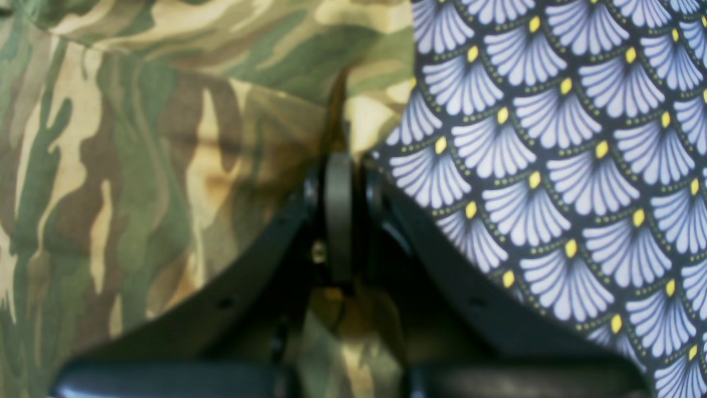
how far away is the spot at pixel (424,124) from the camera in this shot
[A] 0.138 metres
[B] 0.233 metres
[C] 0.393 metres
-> [A] 0.138 metres
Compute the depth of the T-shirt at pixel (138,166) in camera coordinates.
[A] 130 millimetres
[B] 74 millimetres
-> [A] 130 millimetres
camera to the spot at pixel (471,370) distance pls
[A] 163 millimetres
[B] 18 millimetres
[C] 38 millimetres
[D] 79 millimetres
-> [C] 38 millimetres
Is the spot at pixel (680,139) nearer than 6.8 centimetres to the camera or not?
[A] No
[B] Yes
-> [A] No
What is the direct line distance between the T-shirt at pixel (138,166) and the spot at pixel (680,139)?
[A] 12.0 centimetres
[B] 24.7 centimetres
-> [B] 24.7 centimetres
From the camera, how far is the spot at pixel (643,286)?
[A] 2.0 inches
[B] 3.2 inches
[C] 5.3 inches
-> [C] 5.3 inches
